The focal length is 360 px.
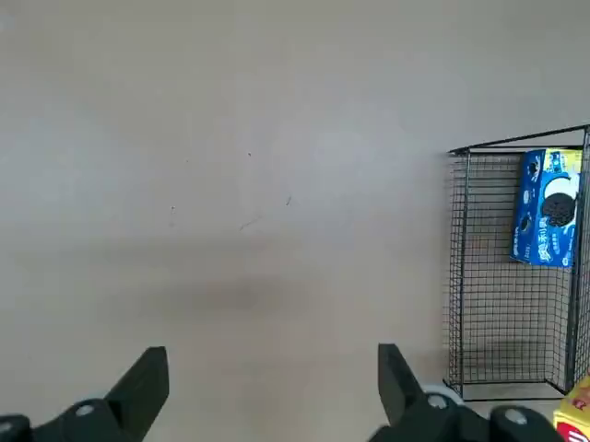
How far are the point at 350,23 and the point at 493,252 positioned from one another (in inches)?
17.34

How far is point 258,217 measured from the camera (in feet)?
1.939

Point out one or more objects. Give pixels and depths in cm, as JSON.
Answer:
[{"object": "rack", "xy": [506, 276], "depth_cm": 59.5}]

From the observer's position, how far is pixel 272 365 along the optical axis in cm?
61.5

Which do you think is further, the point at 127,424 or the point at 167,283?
the point at 167,283

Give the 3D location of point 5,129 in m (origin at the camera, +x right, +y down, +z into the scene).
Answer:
(-0.476, -0.153, 0.579)

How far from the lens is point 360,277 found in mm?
601

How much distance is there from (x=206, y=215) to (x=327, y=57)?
320mm

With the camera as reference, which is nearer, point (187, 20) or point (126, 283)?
point (187, 20)

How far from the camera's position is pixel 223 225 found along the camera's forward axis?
59.2cm

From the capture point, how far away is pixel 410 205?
0.589 metres

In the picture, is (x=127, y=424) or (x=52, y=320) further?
(x=52, y=320)

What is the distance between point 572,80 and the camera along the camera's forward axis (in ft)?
1.861

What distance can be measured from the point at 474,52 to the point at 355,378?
573mm

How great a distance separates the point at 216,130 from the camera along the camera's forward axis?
57.7 centimetres

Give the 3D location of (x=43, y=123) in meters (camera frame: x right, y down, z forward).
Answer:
(-0.412, -0.162, 0.578)

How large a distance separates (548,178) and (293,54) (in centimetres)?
42.7

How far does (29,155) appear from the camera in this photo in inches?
22.95
